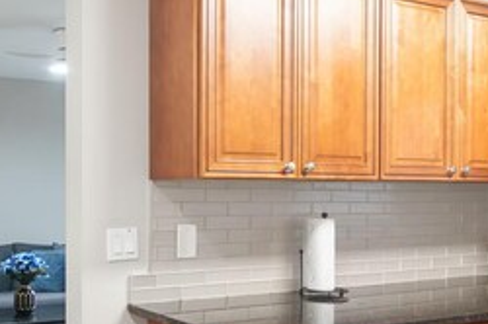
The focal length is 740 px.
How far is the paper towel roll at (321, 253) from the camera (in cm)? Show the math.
Edge pixels: (320, 214), (319, 294)
Real size ≈ 31.3 cm
Apparent size = √((320 − 319)² + (294 − 214)²) = 80 px
Distance from the camera = focal length × real size ÷ apparent size = 740 × 31.3 ÷ 80 = 289.5 cm
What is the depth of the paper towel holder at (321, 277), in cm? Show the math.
Edge pixels: (330, 249), (329, 302)
Real size ≈ 21.1 cm
Apparent size = √((330 − 329)² + (302 − 249)²) = 53 px
Distance from the camera = focal length × real size ÷ apparent size = 740 × 21.1 ÷ 53 = 294.6 cm
